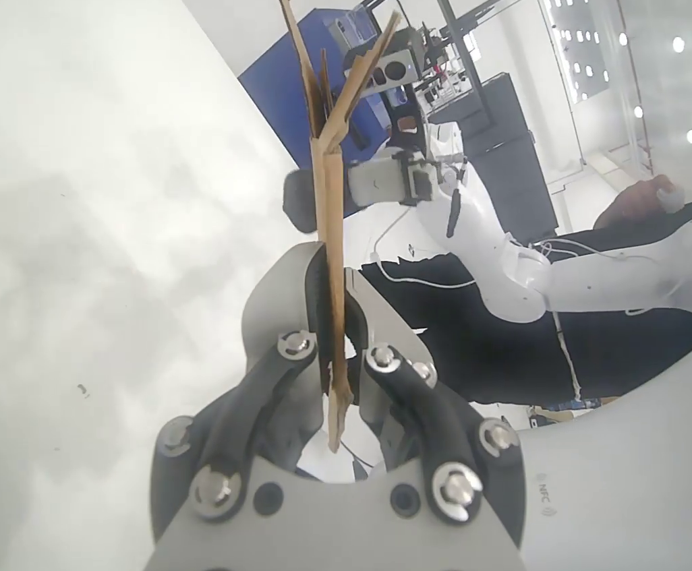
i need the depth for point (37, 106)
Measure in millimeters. About 266 millimeters.
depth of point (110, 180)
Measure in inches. The camera is 12.1 inches from point (110, 180).
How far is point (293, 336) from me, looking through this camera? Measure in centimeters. Estimated at 9.2 centimeters.
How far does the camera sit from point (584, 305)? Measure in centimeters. I'd estimate 48.6 centimeters.
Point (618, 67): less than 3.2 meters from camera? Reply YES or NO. NO
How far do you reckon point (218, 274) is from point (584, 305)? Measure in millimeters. Estimated: 529 millimeters.
